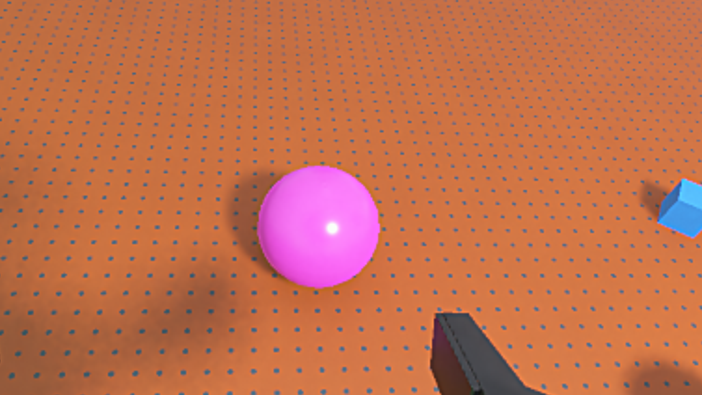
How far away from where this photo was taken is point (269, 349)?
23.8cm

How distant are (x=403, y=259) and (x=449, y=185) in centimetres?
6.6

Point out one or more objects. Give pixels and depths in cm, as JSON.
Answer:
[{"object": "cube", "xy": [688, 207], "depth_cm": 31.7}, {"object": "ball", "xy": [317, 226], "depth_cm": 22.5}]

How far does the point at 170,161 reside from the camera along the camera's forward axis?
1.007 feet

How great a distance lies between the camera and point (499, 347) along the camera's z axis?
257 millimetres

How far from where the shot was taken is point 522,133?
0.370 metres

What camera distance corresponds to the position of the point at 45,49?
359 mm

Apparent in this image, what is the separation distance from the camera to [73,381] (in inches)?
8.43

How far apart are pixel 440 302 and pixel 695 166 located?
0.718 ft

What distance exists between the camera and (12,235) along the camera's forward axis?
10.11 inches

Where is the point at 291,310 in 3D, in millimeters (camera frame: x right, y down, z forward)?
(-29, 54, 253)

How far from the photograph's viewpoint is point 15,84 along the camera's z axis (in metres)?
0.331

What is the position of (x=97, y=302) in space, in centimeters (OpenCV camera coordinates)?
(-11.8, 4.9, 24.0)
